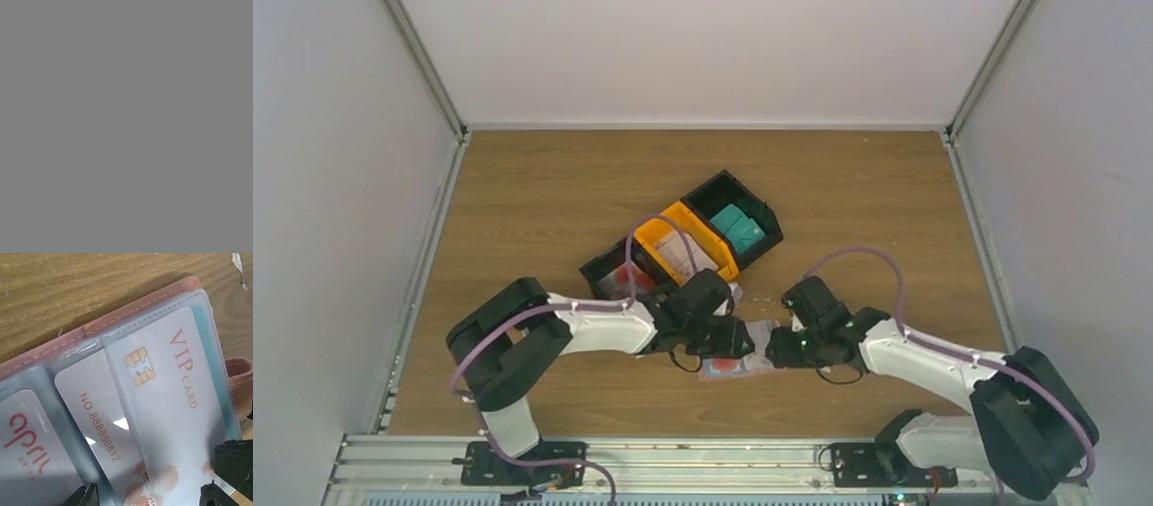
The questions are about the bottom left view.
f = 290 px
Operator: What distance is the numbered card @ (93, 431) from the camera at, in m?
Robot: 0.09 meters.
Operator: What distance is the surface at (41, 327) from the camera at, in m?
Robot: 0.09 meters.
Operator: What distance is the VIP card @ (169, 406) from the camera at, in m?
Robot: 0.10 meters.
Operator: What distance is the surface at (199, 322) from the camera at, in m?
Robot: 0.10 meters.
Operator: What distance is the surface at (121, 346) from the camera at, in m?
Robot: 0.09 meters.
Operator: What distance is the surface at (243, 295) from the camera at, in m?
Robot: 0.14 meters.
